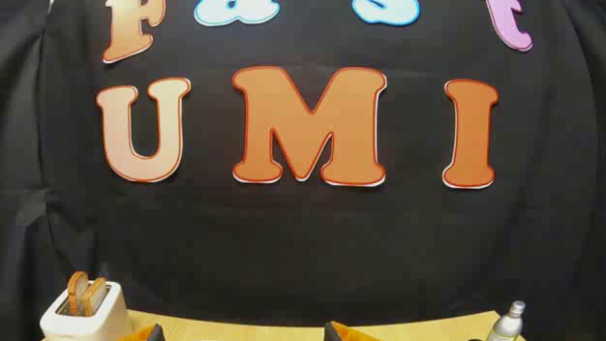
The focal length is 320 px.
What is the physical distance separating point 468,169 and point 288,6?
0.64 metres

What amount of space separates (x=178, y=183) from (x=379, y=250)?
0.54 metres

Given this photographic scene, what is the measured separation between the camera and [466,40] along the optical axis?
68.6cm

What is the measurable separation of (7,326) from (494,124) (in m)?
1.58

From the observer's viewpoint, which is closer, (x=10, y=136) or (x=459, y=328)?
(x=459, y=328)

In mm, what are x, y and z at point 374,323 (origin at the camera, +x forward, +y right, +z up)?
(743, 208, -456)

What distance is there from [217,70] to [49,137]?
628 millimetres

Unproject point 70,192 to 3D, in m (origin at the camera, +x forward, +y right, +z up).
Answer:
(0.801, -0.725, -0.063)

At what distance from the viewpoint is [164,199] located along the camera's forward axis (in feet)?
2.54

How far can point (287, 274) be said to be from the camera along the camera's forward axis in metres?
0.75

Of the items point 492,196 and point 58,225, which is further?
point 58,225

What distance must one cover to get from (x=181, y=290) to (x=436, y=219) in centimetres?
71.6

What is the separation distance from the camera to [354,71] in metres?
0.70

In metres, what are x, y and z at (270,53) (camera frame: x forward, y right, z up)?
(0.719, -0.068, 0.325)

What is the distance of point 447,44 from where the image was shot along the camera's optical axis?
69.0 cm

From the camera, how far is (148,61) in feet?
2.46

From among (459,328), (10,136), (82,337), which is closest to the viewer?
(82,337)

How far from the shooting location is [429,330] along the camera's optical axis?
0.62 m

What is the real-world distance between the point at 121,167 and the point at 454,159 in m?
0.87

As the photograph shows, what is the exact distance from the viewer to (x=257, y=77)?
2.354 ft

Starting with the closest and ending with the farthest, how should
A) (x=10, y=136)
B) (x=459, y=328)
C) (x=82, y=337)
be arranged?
(x=82, y=337), (x=459, y=328), (x=10, y=136)

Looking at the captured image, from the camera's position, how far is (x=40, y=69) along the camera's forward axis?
30.28 inches
